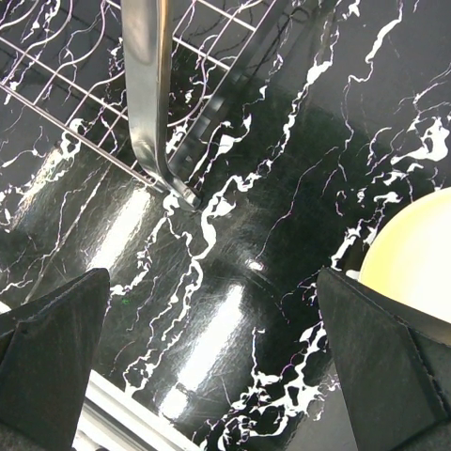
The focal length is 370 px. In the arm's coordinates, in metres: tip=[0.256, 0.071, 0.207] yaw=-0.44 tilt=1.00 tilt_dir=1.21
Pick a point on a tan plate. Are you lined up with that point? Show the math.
Tan plate: pixel (441, 258)
Where the gripper would land if lowered straight down: (240, 275)
Gap right in the picture ≈ 0.172 m
Gap up in the picture ≈ 0.012 m
Picture right, in the arm's axes = (cos(yaw), sin(yaw)) = (cos(-0.44), sin(-0.44)) = (0.905, -0.426)
Picture up, in the arm's axes = (-sin(yaw), cos(yaw)) = (0.426, 0.905)
Move = gap right * picture right + gap up * picture up = 0.172 * (0.905, -0.426) + 0.012 * (0.426, 0.905) = (0.161, -0.062) m
Target = tip + move = (0.256, 0.071) + (0.161, -0.062) = (0.417, 0.009) m
Length of the move = sqrt(0.161^2 + (-0.062)^2) = 0.173 m
Lined up (within 0.02 m)? 0.173 >= 0.02, so no
